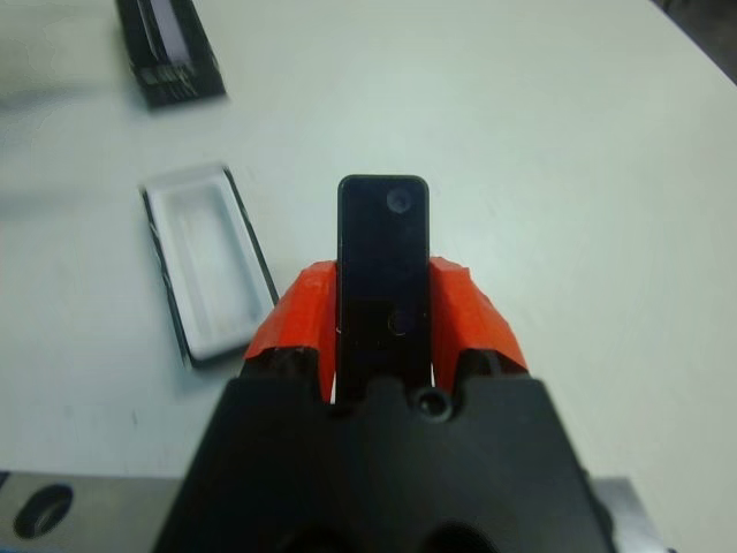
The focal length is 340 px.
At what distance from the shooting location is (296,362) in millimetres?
72

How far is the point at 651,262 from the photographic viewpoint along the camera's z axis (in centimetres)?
23.8

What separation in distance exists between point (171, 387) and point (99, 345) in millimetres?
44

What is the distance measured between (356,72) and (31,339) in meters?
0.276

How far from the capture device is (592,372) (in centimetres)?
20.1

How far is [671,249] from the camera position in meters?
0.245

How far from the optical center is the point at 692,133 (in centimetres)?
30.0

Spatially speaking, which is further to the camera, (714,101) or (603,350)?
(714,101)

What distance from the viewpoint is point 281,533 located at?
0.136 feet

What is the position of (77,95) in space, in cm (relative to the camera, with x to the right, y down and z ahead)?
(-21.0, -14.1, 23.2)

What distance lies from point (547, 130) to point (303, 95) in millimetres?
194

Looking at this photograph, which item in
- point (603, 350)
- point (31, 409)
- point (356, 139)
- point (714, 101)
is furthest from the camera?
point (714, 101)

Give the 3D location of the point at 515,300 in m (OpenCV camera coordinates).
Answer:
(0.084, 0.001, 0.213)

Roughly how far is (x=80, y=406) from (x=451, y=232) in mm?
223

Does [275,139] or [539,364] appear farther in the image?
[275,139]

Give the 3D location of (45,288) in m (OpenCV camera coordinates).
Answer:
(-0.179, -0.005, 0.180)

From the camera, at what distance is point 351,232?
0.357ft

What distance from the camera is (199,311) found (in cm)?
17.1

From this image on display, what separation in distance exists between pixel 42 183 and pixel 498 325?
0.897 feet

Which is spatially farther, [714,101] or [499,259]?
[714,101]

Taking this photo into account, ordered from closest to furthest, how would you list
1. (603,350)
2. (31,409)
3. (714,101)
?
1. (31,409)
2. (603,350)
3. (714,101)

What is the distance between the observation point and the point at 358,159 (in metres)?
0.241

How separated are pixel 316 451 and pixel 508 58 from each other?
370 millimetres
